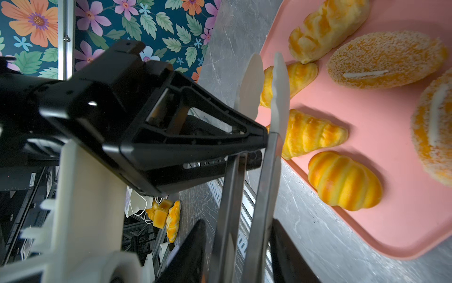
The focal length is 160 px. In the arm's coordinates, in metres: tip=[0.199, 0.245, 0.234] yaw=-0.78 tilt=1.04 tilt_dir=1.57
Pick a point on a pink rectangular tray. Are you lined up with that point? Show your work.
Pink rectangular tray: at (415, 220)
Spot straight below the gripper: (234, 227)
Gap right in the image: about 0.061 m
Gap up in the image: about -0.025 m, after correcting for the viewing angle (in raw pixels, the point is above the landing spot)
Image right, in the arm's axes = (cos(yaw), sin(yaw)) = (cos(-0.78), sin(-0.78)) = (0.711, -0.703)
Image up, in the arm's axes = (-sin(yaw), cos(yaw)) = (0.703, 0.711)
Move = gap right * image right + gap up * image up = 0.061 * (0.711, -0.703) + (-0.025) * (0.703, 0.711) = (0.026, -0.061) m
Target = tip + move = (0.199, 0.245) + (0.026, -0.061) = (0.225, 0.184) m
Length of the move = sqrt(0.026^2 + (-0.061)^2) = 0.066 m
Lined up (within 0.02 m)? 0.066 >= 0.02, so no
